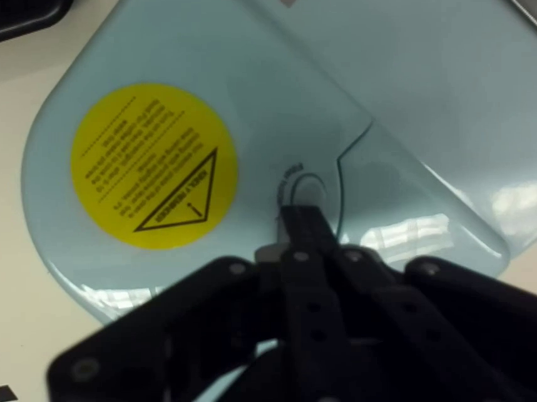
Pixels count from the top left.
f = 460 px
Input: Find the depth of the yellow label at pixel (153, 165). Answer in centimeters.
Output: 18.0 centimeters from the camera.
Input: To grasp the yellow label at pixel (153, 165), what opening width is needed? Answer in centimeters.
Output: It's about 6.6 centimeters across.
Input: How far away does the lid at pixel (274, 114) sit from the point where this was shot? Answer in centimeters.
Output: I'd estimate 17.1 centimeters.
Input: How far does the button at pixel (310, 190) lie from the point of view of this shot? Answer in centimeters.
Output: About 17.6 centimeters.
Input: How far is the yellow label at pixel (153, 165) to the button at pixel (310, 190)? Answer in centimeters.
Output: Straight line: 6.2 centimeters.
